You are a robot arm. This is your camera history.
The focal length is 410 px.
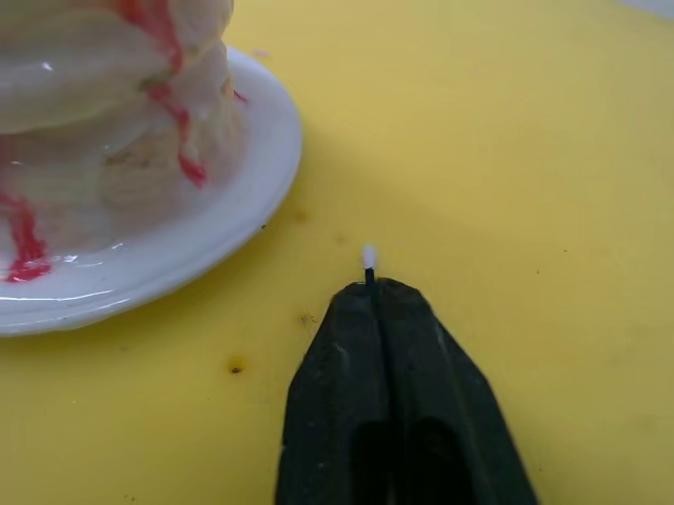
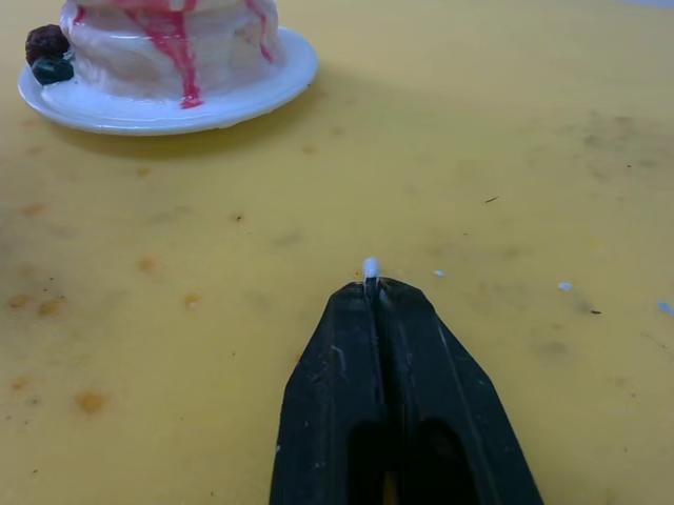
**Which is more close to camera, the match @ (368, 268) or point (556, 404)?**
point (556, 404)

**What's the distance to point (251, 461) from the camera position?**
81 mm

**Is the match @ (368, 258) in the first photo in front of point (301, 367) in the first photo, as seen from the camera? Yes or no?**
no

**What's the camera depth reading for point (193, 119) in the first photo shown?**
87 mm

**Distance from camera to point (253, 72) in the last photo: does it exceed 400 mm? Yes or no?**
no

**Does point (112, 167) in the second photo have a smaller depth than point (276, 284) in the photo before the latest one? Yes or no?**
no

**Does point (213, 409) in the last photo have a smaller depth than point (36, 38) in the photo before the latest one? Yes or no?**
no

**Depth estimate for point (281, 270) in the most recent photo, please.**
116 mm

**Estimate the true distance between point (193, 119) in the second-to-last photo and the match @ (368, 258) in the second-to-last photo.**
55 mm

